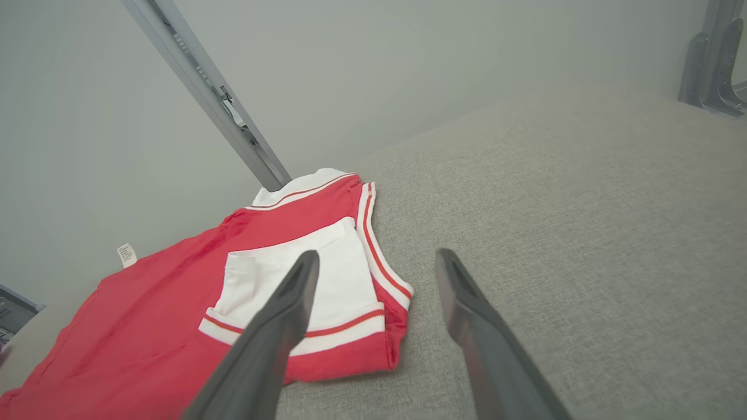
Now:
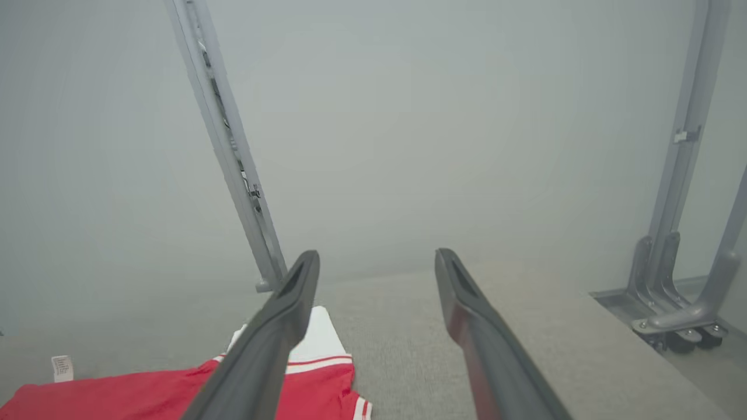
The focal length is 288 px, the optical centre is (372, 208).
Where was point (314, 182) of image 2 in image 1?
[298, 78]
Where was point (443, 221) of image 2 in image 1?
[454, 81]
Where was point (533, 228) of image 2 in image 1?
[561, 60]
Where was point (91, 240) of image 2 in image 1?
[113, 210]
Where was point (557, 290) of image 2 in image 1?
[605, 90]
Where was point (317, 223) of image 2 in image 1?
[318, 125]
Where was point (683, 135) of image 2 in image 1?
out of view
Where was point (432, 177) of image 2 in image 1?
[430, 28]
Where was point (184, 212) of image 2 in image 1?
[183, 154]
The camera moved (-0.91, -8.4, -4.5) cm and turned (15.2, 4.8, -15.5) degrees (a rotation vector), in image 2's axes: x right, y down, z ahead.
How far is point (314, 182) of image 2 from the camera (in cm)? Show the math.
Match in image 1: (298, 78)
Lens distortion: small
With the camera's turn undone = (298, 78) rotated by (-15.2, -4.8, 15.5) degrees = (305, 143)
Disparity in y = 143 - 182 = -39 px
Pixels from centre = 143 - 208 = -65 px
Depth = (focal length * move down - pixels from centre * move ahead) / disparity = (288 * (-8.4) - (-65) * (-4.5)) / (-39) = (-2419.2 - 292.5) / (-39) = -2711.7 / (-39) = 69.5 cm
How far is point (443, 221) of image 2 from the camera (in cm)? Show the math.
Match in image 1: (454, 81)
Lens distortion: small
With the camera's turn undone = (454, 81) rotated by (-15.2, -4.8, 15.5) degrees = (443, 186)
Disparity in y = 186 - 221 = -35 px
Pixels from centre = 186 - 208 = -22 px
Depth = (focal length * move down - pixels from centre * move ahead) / disparity = (288 * (-8.4) - (-22) * (-4.5)) / (-35) = (-2419.2 - 99) / (-35) = -2518.2 / (-35) = 71.9 cm
